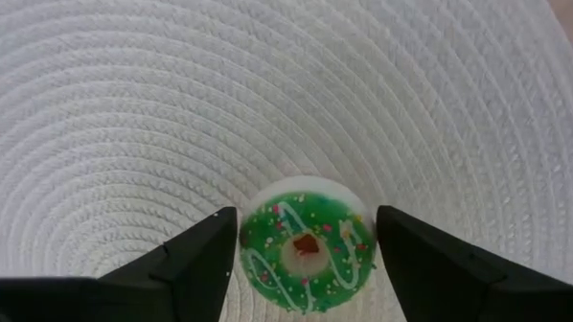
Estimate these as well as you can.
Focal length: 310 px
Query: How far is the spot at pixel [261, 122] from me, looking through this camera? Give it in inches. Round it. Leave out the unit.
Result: 4
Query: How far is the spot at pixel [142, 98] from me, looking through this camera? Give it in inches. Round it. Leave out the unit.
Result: 4
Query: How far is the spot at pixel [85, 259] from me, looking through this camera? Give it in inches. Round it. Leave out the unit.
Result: 5
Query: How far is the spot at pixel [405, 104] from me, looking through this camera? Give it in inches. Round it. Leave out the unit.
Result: 4
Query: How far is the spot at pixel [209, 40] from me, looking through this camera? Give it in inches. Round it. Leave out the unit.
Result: 4
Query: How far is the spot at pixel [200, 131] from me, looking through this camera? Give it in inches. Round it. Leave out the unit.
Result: 4
